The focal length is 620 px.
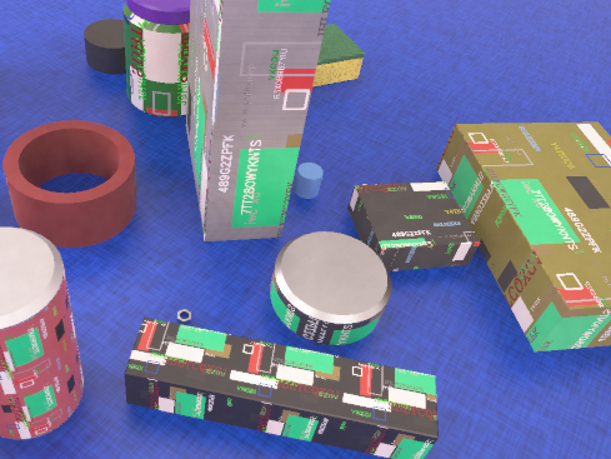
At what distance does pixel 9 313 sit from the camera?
0.276m

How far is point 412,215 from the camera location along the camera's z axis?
0.510m

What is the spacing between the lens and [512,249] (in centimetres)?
49.2

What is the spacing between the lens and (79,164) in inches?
20.19

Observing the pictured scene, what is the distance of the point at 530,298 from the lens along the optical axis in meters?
0.473

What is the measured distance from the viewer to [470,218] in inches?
21.59

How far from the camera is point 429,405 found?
380 mm

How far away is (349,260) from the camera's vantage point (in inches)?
17.93
